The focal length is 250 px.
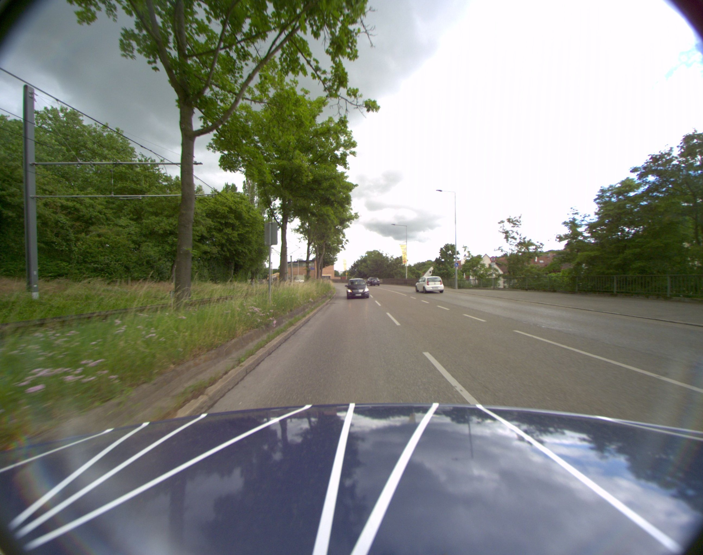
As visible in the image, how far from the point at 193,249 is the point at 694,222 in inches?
1507

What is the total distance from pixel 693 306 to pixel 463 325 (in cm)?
1035

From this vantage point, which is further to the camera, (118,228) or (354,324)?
(118,228)

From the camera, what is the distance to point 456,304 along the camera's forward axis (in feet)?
46.1

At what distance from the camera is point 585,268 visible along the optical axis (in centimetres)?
1600

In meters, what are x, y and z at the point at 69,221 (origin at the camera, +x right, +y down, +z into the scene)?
(-19.28, -4.00, 16.78)

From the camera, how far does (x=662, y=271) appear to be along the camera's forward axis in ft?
41.0

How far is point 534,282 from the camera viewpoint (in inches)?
827

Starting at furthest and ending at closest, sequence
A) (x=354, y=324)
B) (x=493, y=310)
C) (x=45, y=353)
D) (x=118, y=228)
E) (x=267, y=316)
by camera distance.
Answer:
(x=118, y=228), (x=493, y=310), (x=354, y=324), (x=267, y=316), (x=45, y=353)

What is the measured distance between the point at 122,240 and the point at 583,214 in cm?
3459

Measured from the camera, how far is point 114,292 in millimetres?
16115

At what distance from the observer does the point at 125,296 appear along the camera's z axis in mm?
15885

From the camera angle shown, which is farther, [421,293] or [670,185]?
[421,293]

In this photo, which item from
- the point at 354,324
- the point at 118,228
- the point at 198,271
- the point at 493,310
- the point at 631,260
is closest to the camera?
the point at 354,324

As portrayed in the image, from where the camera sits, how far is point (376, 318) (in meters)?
10.6

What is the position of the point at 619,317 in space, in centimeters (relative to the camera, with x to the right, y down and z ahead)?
(914, 127, 848)

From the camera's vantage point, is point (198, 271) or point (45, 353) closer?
point (45, 353)

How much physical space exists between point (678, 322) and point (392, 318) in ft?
28.0

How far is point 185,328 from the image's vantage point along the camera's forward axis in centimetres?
459

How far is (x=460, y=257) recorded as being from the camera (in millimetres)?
42938

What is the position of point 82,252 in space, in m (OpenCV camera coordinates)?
(-17.43, -1.76, 15.91)

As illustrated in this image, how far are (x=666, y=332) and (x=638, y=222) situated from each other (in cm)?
1330

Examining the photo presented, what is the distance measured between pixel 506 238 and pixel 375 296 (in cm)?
1760
